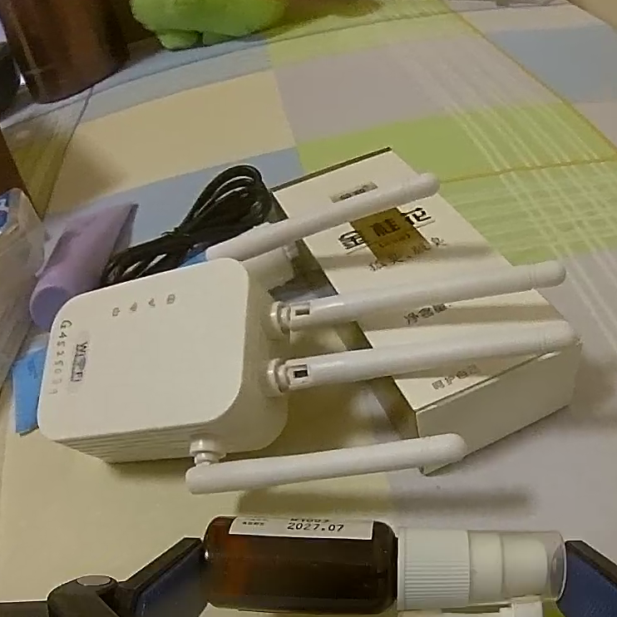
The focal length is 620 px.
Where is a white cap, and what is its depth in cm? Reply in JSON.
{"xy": [447, 570], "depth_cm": 12.9}
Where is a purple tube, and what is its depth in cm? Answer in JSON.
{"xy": [73, 269], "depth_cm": 26.2}
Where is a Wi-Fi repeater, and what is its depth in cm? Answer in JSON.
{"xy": [170, 362], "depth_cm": 18.8}
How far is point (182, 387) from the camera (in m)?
0.184
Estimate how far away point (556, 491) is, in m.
0.197
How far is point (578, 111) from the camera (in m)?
0.351
